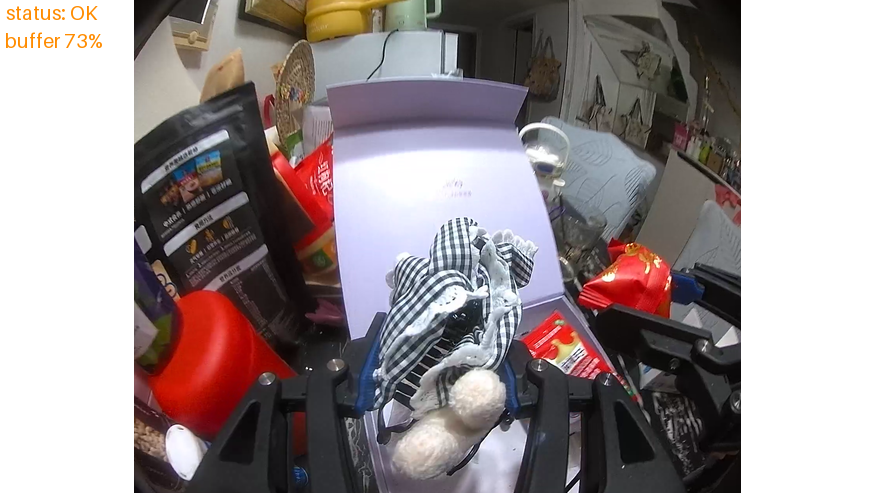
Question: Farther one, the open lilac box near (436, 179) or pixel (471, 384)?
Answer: The open lilac box near (436, 179)

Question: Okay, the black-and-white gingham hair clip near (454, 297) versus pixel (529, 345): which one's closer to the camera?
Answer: The black-and-white gingham hair clip near (454, 297)

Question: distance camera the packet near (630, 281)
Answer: Roughly 7.3 cm

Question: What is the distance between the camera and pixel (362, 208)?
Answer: Roughly 21.2 cm

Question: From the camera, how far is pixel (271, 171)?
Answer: Roughly 15.3 cm

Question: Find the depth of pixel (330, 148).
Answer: Roughly 32.0 cm

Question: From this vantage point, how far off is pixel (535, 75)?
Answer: Roughly 159.7 cm

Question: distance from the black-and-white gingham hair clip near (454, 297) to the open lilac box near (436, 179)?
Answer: Roughly 17.7 cm

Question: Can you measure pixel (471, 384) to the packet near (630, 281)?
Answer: Roughly 7.5 cm

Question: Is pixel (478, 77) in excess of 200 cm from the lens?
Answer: Yep

